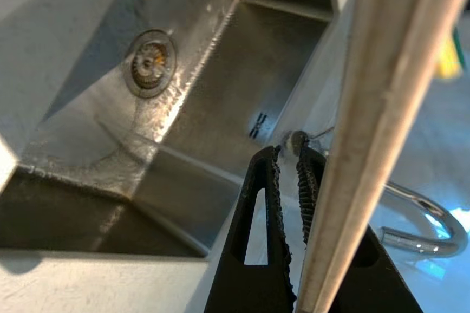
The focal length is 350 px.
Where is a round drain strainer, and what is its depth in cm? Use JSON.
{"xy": [150, 57], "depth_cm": 55.7}
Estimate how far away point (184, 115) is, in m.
0.646
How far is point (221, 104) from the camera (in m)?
0.635
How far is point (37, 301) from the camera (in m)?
0.295
